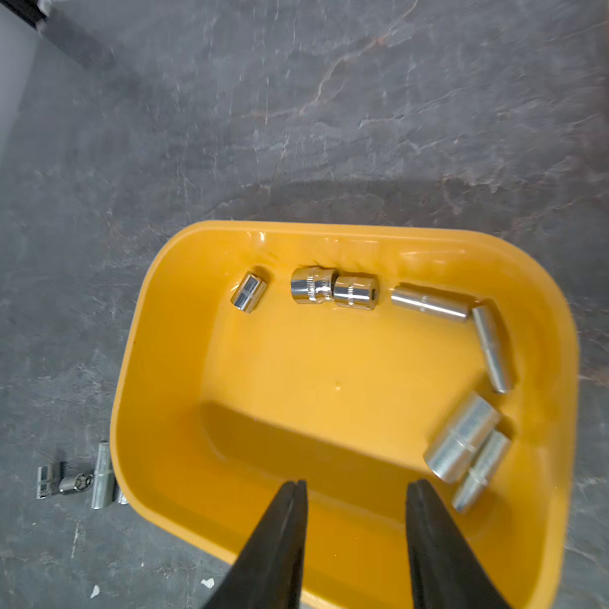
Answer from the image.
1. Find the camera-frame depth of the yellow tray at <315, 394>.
approx. 233 mm
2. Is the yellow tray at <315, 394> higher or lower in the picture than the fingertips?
higher
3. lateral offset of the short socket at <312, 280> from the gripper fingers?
30 mm left
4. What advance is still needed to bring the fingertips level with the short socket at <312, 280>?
approx. 146 mm
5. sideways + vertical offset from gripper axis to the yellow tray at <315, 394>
28 mm left, 68 mm down
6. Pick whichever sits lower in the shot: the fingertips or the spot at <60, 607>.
the spot at <60, 607>
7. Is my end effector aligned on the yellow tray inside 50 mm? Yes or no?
no
